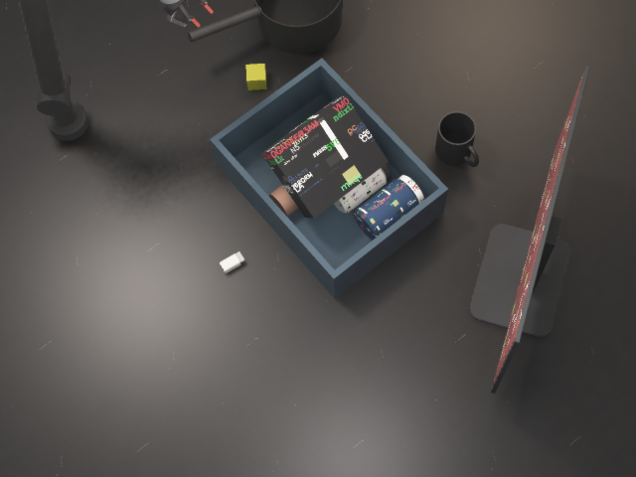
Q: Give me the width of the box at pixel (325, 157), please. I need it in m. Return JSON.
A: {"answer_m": 0.20}
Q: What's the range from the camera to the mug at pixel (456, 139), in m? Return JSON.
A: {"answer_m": 2.42}
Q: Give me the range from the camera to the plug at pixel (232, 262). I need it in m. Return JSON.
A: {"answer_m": 2.31}
